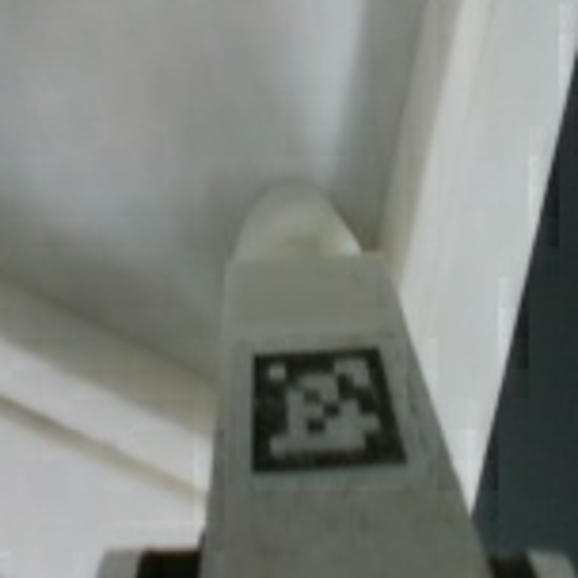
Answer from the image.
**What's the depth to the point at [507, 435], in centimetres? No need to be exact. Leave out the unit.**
17

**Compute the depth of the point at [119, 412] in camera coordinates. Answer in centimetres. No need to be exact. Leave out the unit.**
13

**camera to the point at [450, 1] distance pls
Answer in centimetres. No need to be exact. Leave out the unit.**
13

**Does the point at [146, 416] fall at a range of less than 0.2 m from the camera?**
yes

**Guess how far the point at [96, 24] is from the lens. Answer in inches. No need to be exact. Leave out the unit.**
6

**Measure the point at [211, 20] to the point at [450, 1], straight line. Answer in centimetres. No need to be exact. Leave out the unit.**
6

